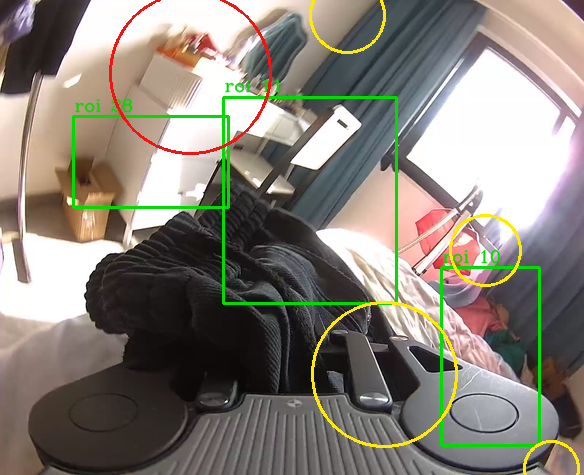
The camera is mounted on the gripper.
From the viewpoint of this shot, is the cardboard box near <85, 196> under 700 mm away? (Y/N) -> N.
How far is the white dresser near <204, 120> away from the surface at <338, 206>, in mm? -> The distance is about 1132 mm.
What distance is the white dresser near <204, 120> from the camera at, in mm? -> It's roughly 923 mm from the lens.
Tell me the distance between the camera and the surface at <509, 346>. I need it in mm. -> Around 1103 mm.
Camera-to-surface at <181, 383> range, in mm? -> 67 mm from the camera.
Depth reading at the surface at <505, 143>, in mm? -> About 1422 mm.
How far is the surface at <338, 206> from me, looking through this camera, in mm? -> That's 1837 mm.
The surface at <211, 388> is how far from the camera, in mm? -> Around 63 mm.
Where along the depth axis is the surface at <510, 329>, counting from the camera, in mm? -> Depth: 1185 mm.
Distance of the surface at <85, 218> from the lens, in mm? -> Close to 883 mm.
